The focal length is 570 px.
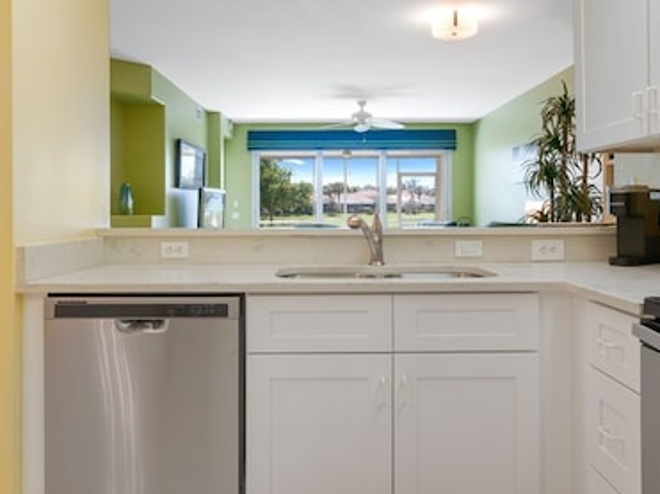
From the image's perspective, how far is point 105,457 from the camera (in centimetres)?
179

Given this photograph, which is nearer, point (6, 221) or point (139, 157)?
point (6, 221)

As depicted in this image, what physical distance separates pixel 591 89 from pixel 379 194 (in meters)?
7.39

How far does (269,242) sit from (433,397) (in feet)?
3.12

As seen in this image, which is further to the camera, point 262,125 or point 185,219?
point 262,125

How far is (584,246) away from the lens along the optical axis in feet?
7.48

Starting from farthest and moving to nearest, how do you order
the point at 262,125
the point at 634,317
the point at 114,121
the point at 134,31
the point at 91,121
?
the point at 262,125 > the point at 114,121 > the point at 134,31 > the point at 91,121 > the point at 634,317

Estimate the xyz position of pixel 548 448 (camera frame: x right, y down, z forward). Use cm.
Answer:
(67, 62, 175)

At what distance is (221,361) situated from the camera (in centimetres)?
176

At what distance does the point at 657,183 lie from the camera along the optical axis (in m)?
2.19

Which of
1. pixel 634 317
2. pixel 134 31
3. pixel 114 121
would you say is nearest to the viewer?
pixel 634 317

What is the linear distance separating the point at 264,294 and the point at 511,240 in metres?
1.09

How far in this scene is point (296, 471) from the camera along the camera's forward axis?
5.84 feet

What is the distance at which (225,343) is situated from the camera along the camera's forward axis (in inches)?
69.4

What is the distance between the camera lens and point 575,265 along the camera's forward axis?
84.9 inches

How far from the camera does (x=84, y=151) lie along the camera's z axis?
7.40 ft

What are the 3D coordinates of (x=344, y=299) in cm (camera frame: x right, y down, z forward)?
(5, 16, 177)

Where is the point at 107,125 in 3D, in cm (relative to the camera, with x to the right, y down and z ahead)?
(-93, -52, 245)

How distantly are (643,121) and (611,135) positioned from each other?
7.8 inches

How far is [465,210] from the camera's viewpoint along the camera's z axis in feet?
30.6

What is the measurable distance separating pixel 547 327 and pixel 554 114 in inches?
131

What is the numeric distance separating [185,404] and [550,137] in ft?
12.1

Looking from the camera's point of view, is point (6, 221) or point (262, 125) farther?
point (262, 125)
